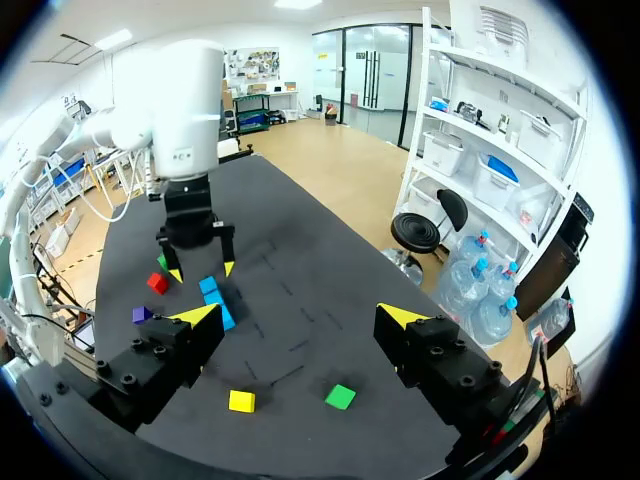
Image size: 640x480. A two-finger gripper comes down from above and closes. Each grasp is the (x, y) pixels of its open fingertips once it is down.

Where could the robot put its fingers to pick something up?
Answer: [[323, 389], [355, 405]]

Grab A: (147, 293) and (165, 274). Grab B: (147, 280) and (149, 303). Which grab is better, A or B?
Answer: A

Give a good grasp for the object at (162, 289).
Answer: [[159, 272], [159, 302]]

